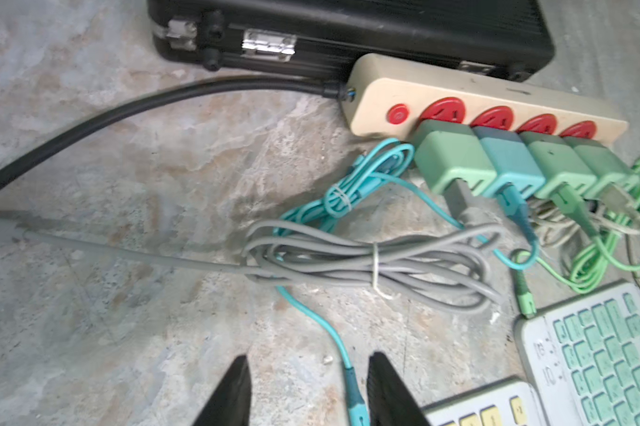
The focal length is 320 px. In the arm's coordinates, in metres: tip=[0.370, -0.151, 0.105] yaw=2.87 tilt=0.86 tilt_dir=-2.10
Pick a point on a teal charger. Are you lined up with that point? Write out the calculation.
Teal charger: pixel (506, 150)
Spot straight below the gripper: (263, 337)
Error right in the image ≈ 0.162 m
Error up in the image ≈ 0.113 m
Image right, in the arm's axes = (cos(yaw), sin(yaw)) = (cos(2.87), sin(2.87)) = (-0.963, 0.268)
Image up, in the arm's axes = (-sin(yaw), cos(yaw)) = (-0.268, -0.963)
Move = error right * image right + error up * image up = 0.162 * (-0.963, 0.268) + 0.113 * (-0.268, -0.963) = (-0.186, -0.065) m
New position = tip + move = (0.370, -0.151) + (-0.186, -0.065) = (0.184, -0.216) m
Distance to move = sqrt((-0.186)^2 + (-0.065)^2) = 0.197 m
Lined up (within 0.02 m)? 0.197 >= 0.02, so no
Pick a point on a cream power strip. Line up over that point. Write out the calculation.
Cream power strip: pixel (402, 91)
Spot straight below the gripper: (263, 337)
Error right in the image ≈ 0.080 m
Error up in the image ≈ 0.141 m
Image right, in the arm's axes = (cos(yaw), sin(yaw)) = (cos(2.87), sin(2.87)) = (-0.963, 0.268)
Image up, in the arm's axes = (-sin(yaw), cos(yaw)) = (-0.268, -0.963)
Move = error right * image right + error up * image up = 0.080 * (-0.963, 0.268) + 0.141 * (-0.268, -0.963) = (-0.115, -0.114) m
New position = tip + move = (0.370, -0.151) + (-0.115, -0.114) = (0.255, -0.265) m
Distance to move = sqrt((-0.115)^2 + (-0.114)^2) = 0.162 m
Lined up before moving (within 0.02 m)? 0.162 >= 0.02, so no
